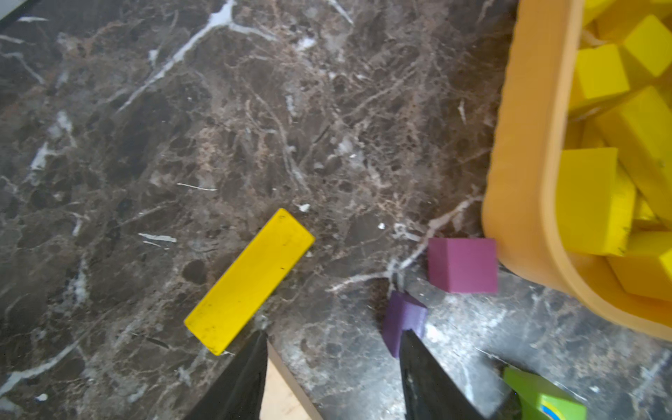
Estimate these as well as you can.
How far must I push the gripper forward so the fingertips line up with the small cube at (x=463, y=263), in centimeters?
approx. 4.8 cm
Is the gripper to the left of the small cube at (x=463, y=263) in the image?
yes
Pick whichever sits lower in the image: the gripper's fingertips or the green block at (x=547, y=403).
the green block at (x=547, y=403)
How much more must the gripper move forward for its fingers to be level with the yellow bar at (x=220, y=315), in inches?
approx. 1.6 in
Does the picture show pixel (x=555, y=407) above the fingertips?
no
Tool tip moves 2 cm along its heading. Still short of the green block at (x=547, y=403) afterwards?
no
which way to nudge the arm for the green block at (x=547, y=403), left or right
right
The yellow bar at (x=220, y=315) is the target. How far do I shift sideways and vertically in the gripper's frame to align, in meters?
left 0.070 m and down 0.033 m
